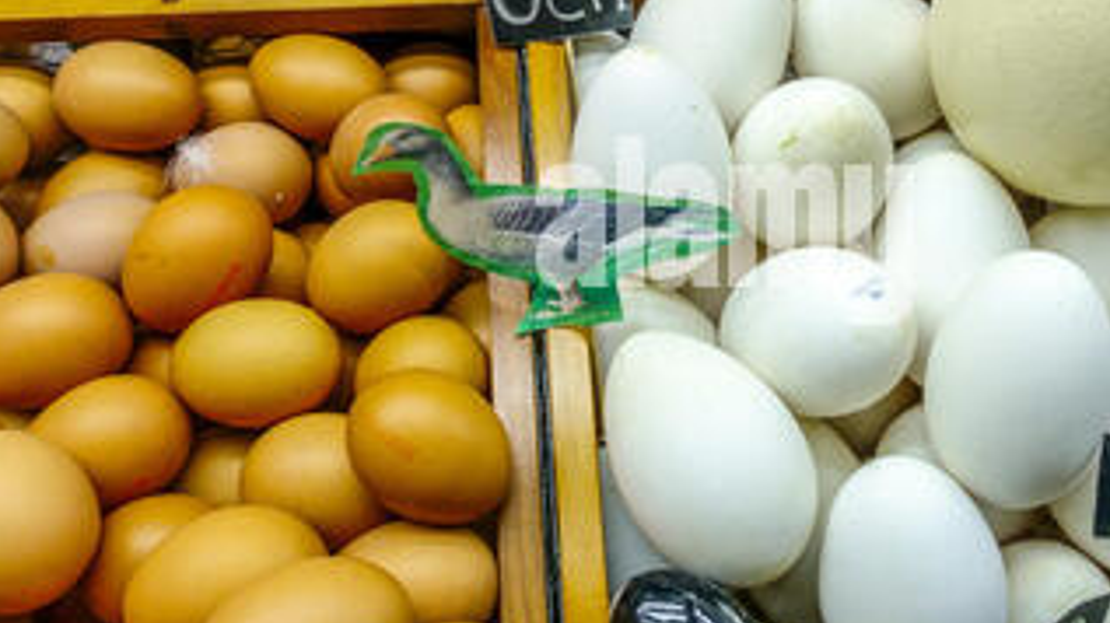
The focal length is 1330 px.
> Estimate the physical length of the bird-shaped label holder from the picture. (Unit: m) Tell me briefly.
Looks like 0.128 metres.
